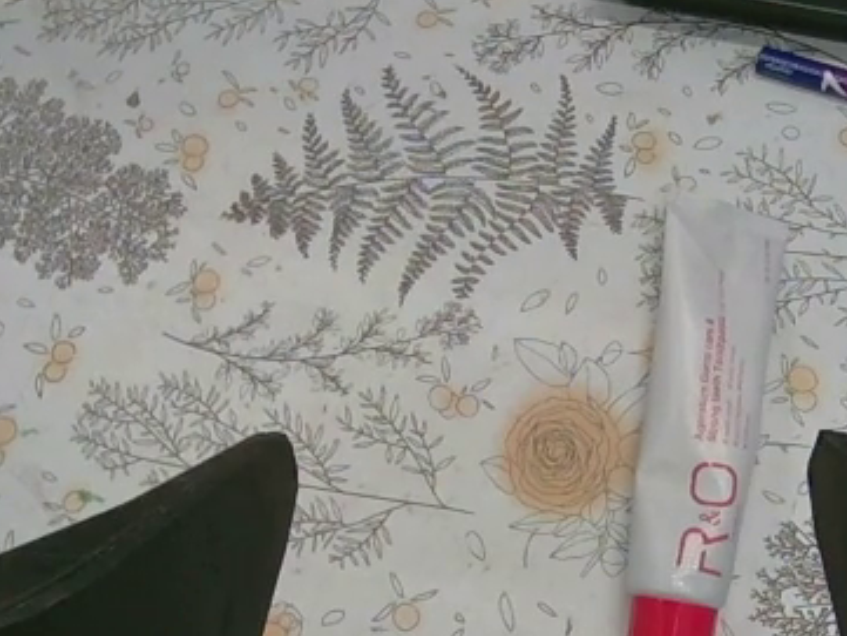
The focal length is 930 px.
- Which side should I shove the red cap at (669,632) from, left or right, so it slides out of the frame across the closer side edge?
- Left
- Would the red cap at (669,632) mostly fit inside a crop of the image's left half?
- No
